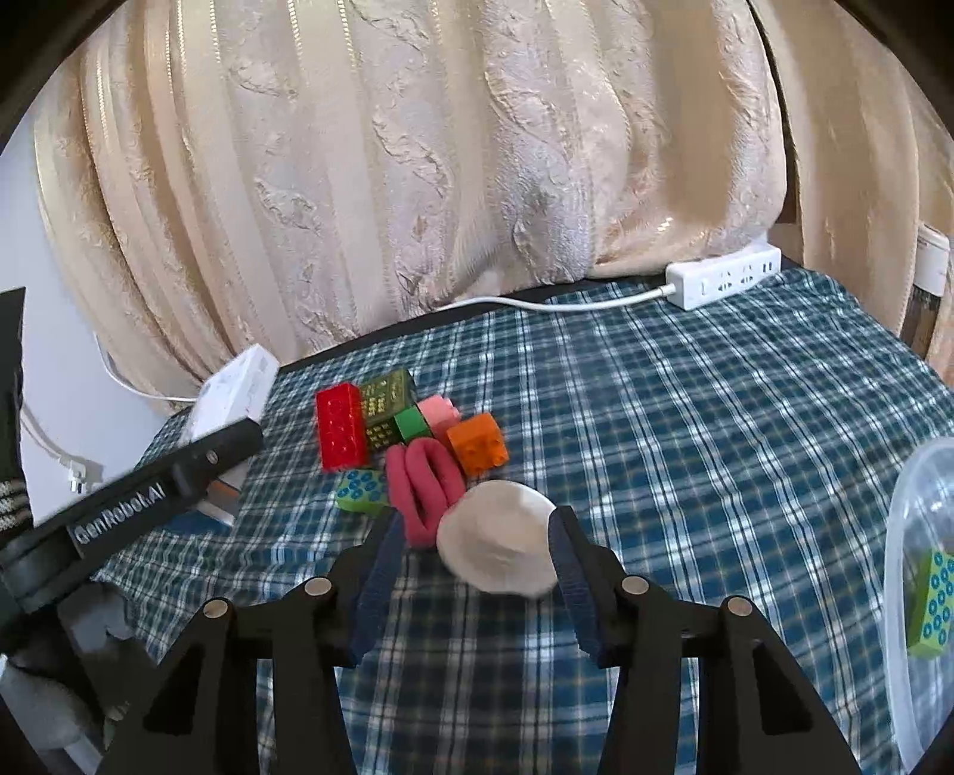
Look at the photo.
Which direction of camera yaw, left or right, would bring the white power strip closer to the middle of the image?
Right.
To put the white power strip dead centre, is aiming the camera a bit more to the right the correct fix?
Yes.
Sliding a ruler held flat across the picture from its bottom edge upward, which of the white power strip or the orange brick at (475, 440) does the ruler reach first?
The orange brick.
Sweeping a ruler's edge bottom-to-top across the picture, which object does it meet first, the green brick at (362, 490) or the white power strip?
The green brick.
